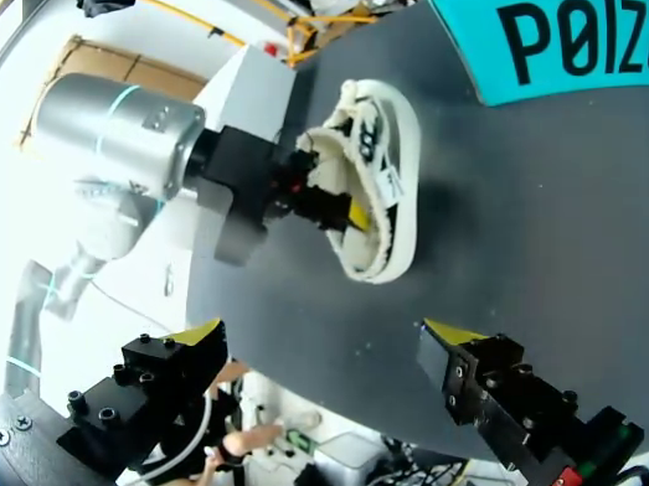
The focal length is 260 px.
- From the camera, how far is the spot at (315, 248)?
A. 18.2 centimeters
B. 37.5 centimeters
- B. 37.5 centimeters
- Check whether the distance from the camera to the spot at (290, 164) exceeds 44 centimeters.
A. Yes
B. No
- B. No
- Measure the straight-line distance from the spot at (109, 182) to the shoe at (385, 182).
A. 37.2 centimeters
B. 26.3 centimeters
- B. 26.3 centimeters
- Along the viewing direction, how far away is the spot at (385, 330)?
A. 53.6 centimeters
B. 27.7 centimeters
C. 14.3 centimeters
D. 104.0 centimeters
- B. 27.7 centimeters
